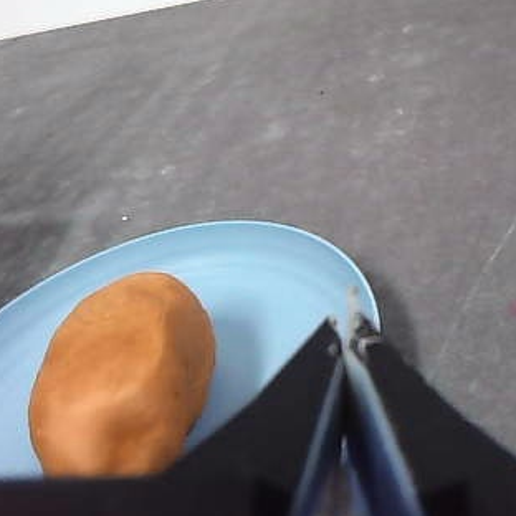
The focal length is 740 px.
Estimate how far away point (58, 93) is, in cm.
66.4
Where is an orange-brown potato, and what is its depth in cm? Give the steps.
Position in the image: (126, 371)
Edges: (38, 374), (210, 374)
Apparent span = 210 - 38 = 172 px
Physical span: about 6.1 cm
Depth = focal length * physical span / apparent span = 740 * 6.1 / 172 = 26.2 cm
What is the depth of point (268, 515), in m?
0.064
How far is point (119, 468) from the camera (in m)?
0.245
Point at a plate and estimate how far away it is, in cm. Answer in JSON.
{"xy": [270, 280], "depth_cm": 35.1}
